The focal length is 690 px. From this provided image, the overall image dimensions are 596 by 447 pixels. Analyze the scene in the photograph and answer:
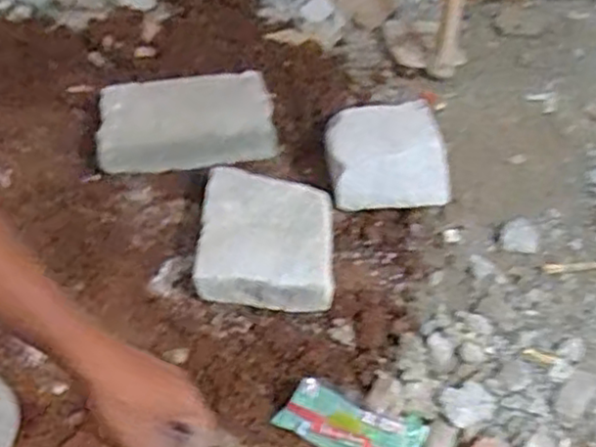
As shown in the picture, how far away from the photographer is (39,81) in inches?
62.67

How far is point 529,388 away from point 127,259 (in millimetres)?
690

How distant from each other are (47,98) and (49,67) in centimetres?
11.7

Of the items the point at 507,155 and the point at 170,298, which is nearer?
the point at 170,298

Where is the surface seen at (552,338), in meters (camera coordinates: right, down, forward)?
(0.403, 0.183, 1.033)

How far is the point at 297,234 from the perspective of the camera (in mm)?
1105

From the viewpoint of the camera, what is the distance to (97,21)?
1659mm

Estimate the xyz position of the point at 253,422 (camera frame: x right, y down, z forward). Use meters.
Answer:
(-0.061, 0.285, 0.993)

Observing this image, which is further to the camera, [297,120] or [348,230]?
[297,120]

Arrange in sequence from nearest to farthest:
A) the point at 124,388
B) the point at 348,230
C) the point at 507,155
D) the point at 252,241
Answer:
the point at 124,388 < the point at 252,241 < the point at 348,230 < the point at 507,155

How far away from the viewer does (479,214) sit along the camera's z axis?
1239mm

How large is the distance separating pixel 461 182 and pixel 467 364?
0.400 m

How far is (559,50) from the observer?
158.1 centimetres

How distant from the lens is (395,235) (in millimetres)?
1214

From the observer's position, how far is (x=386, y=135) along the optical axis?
4.000 feet

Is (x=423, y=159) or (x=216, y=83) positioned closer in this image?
(x=423, y=159)

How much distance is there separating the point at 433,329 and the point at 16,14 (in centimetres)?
127.2

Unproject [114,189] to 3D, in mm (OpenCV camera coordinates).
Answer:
(-321, -58, 1327)

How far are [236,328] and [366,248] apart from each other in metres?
0.259

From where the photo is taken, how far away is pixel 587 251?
1.147 metres

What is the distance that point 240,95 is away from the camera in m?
1.419

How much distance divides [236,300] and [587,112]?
0.843 metres

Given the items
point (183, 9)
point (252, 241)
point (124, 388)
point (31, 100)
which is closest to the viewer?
point (124, 388)
